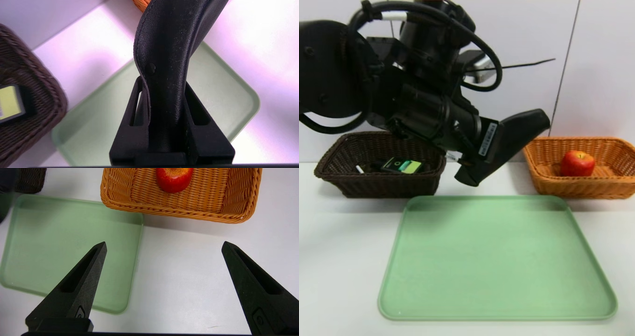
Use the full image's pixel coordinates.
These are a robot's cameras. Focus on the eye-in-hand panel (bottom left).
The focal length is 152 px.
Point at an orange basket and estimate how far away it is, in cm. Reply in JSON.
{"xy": [178, 212], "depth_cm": 28.0}
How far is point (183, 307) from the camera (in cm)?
35.1
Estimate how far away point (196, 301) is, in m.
0.349
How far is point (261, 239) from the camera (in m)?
0.342
